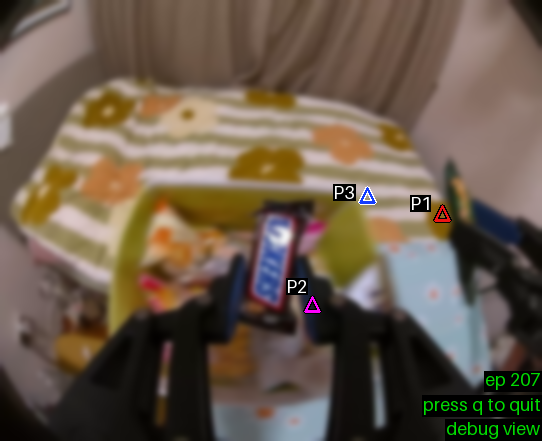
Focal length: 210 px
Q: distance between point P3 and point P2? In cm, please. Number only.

73.1

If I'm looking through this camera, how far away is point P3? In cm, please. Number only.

72.0

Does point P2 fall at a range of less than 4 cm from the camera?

No.

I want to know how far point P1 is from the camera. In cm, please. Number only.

66.2

